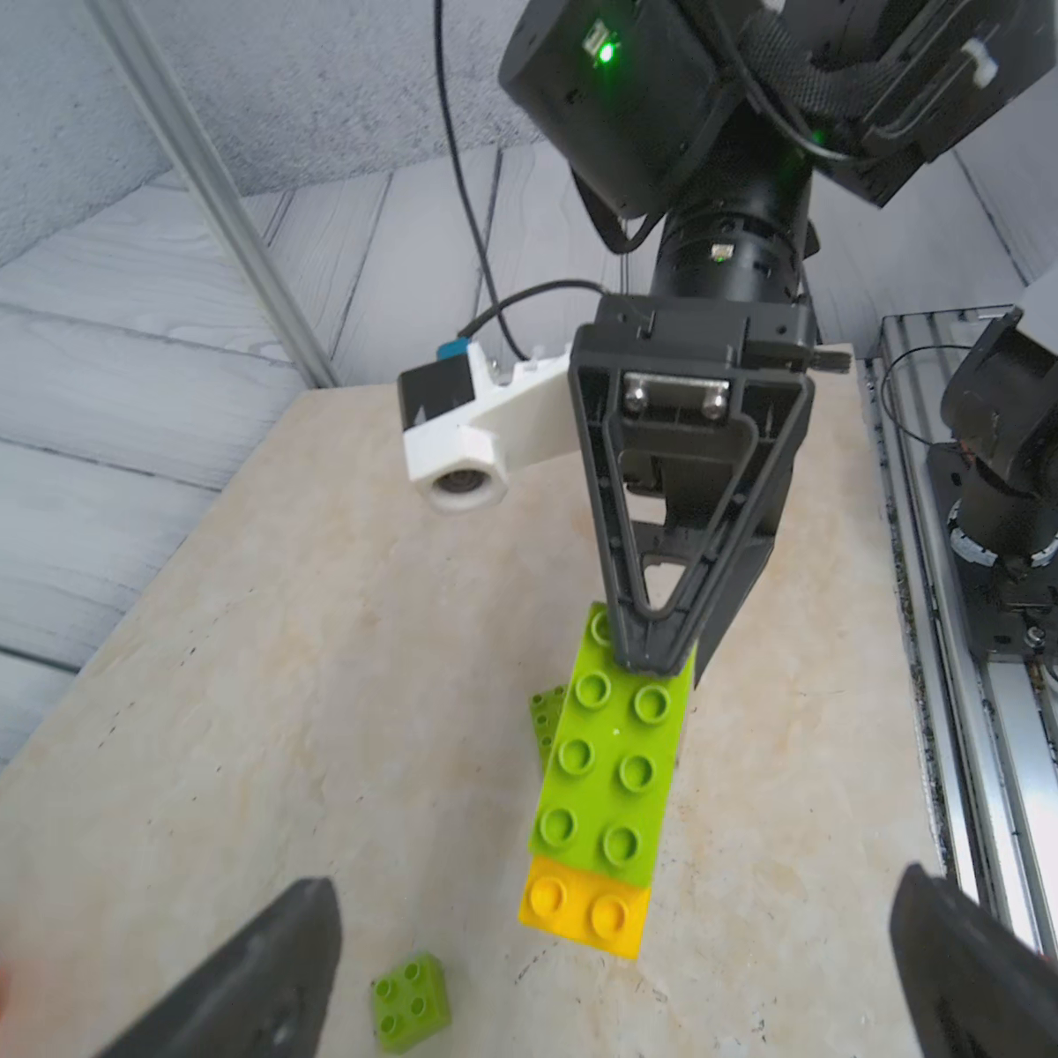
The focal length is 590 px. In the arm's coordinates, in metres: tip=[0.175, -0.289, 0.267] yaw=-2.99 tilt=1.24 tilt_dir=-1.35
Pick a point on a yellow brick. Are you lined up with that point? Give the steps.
Yellow brick: at (587, 905)
Where the gripper would land, going straight down: below the image
Gap right in the image ≈ -0.015 m
Gap up in the image ≈ 0.014 m
Image right, in the arm's axes = (cos(yaw), sin(yaw)) = (cos(-2.99), sin(-2.99)) = (-0.989, -0.151)
Image up, in the arm's axes = (-sin(yaw), cos(yaw)) = (0.151, -0.989)
Move = gap right × image right + gap up × image up = -0.015 × (-0.989, -0.151) + 0.014 × (0.151, -0.989) = (0.017, -0.012) m
Target = tip + move = (0.175, -0.289) + (0.017, -0.012) = (0.192, -0.301) m
Distance to move = √(0.017² + (-0.012)²) = 0.021 m
Lined up (within 0.02 m)? 0.021 ≥ 0.02, so no
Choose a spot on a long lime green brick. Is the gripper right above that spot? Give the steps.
Long lime green brick: at (607, 780)
Where the gripper would land, going straight down: below the image
Gap right in the image ≈ -0.007 m
Gap up in the image ≈ 0.038 m
Image right, in the arm's axes = (cos(yaw), sin(yaw)) = (cos(-2.99), sin(-2.99)) = (-0.989, -0.151)
Image up, in the arm's axes = (-sin(yaw), cos(yaw)) = (0.151, -0.989)
Move = gap right × image right + gap up × image up = -0.007 × (-0.989, -0.151) + 0.038 × (0.151, -0.989) = (0.013, -0.037) m
Target = tip + move = (0.175, -0.289) + (0.013, -0.037) = (0.188, -0.326) m
Distance to move = √(0.013² + (-0.037)²) = 0.039 m
Lined up (within 0.02 m)? 0.039 ≥ 0.02, so no
